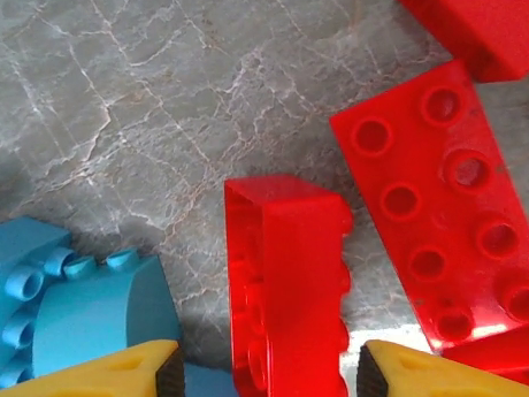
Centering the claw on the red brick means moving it 4 mm right and 4 mm up.
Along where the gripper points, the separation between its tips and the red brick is 10 mm.
